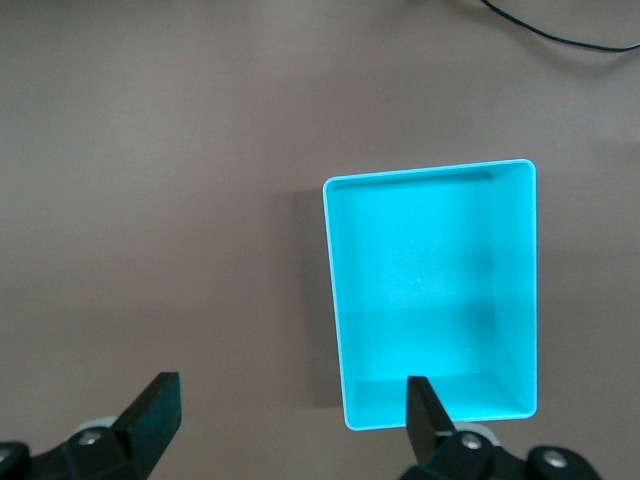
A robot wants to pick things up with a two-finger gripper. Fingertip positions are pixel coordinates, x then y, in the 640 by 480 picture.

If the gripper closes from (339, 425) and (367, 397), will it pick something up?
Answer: Yes

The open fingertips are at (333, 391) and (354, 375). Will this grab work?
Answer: Yes

